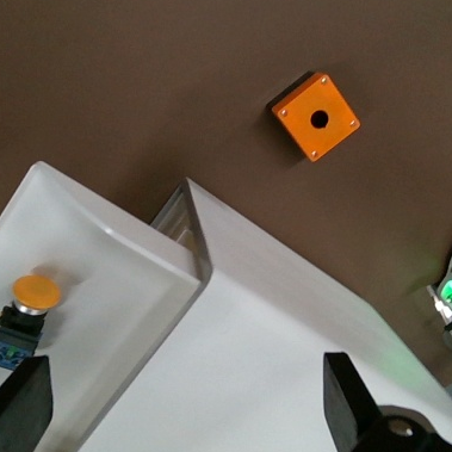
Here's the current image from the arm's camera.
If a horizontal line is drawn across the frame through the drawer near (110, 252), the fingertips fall below it.
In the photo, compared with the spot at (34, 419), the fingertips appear higher.
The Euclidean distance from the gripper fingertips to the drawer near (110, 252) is 247 mm.
